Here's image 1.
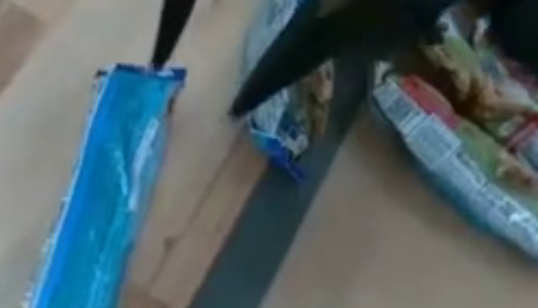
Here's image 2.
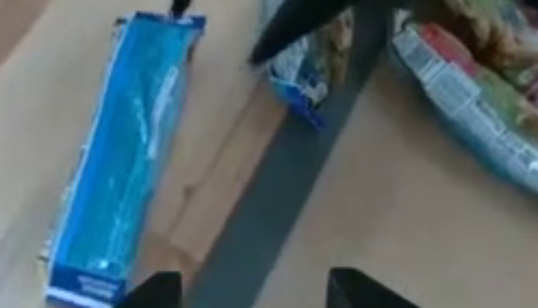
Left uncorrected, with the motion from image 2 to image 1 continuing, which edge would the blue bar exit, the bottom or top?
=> Bottom
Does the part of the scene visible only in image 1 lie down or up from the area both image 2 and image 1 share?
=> Up
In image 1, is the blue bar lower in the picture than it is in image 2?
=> Yes
